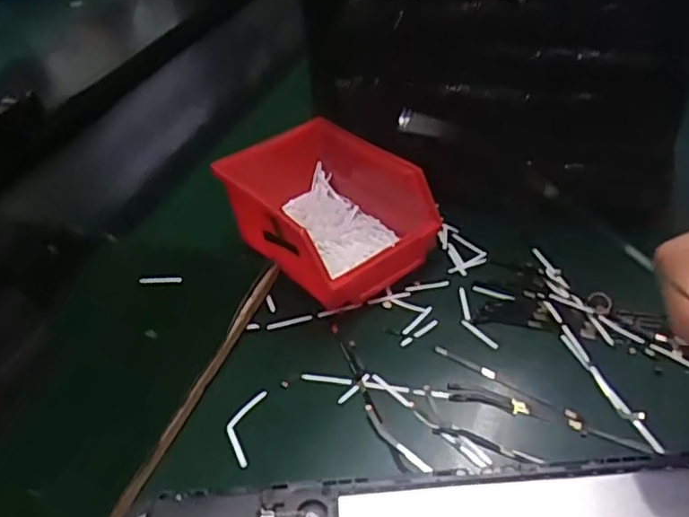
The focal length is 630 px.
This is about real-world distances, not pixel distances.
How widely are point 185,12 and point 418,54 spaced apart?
1.08m

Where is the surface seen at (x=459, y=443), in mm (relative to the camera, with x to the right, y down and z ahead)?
(65, 105, 354)

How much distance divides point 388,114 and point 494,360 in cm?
20.5

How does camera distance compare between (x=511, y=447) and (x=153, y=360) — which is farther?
(x=153, y=360)

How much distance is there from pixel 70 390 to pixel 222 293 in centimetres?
11.7

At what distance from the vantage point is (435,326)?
0.42 metres

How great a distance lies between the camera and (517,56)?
434mm

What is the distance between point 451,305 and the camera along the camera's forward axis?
442mm

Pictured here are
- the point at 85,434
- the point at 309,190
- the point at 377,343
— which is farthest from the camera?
the point at 309,190

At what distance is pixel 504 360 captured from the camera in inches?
15.78

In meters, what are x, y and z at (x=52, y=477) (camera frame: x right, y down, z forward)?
(-0.162, 0.122, 0.350)

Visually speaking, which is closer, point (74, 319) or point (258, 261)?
point (74, 319)

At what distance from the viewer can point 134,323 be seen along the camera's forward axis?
435 millimetres

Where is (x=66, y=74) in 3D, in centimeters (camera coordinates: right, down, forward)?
(-59.8, -39.5, 137.7)

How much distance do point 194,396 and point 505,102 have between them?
0.965 ft

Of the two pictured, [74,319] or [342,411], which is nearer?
[342,411]

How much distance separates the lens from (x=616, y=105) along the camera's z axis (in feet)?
1.54

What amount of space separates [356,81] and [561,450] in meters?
0.30

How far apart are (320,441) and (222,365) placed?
0.09 metres

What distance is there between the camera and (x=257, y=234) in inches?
18.92

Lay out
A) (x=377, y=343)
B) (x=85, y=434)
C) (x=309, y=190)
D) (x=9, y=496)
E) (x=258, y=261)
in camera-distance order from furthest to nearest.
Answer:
(x=309, y=190), (x=258, y=261), (x=377, y=343), (x=85, y=434), (x=9, y=496)

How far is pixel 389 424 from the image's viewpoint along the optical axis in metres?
0.37

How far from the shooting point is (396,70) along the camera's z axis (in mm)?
460
